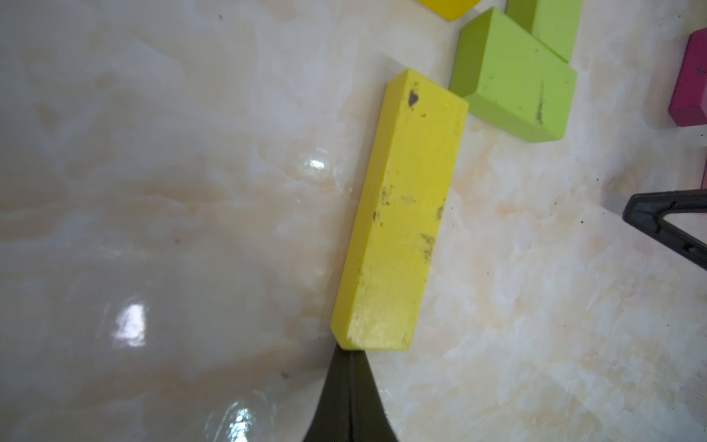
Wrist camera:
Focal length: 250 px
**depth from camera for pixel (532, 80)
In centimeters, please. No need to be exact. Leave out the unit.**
10

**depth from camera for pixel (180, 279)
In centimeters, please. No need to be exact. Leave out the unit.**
7

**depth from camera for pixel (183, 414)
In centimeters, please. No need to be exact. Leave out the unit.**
8

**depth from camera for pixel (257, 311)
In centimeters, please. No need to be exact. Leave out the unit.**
8

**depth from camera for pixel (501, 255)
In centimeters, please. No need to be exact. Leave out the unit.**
13

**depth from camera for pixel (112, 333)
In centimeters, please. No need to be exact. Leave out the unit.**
7

